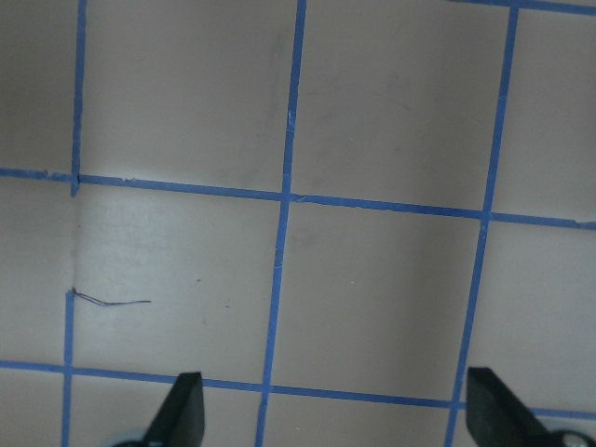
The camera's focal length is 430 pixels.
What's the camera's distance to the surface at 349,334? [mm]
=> Looking through the camera, the surface at 349,334 is about 530 millimetres away.
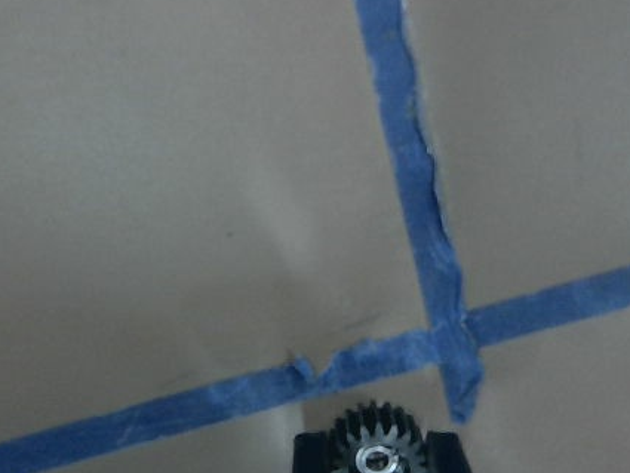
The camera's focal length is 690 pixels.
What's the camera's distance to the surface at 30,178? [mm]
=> Looking through the camera, the surface at 30,178 is about 141 millimetres away.
